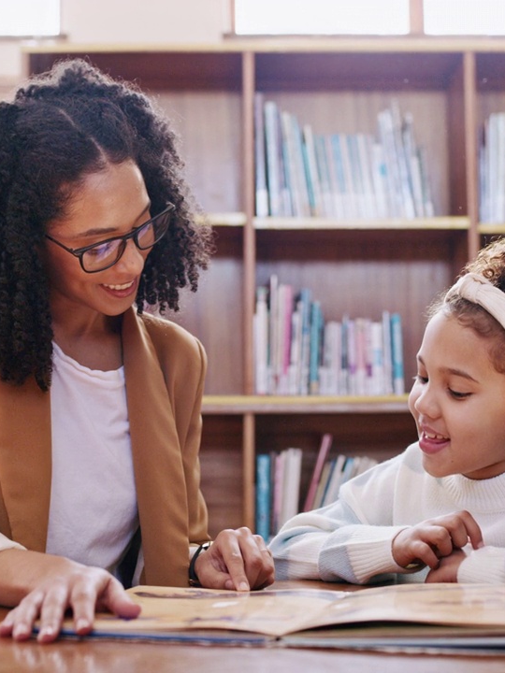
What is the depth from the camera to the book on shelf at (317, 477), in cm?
285.2
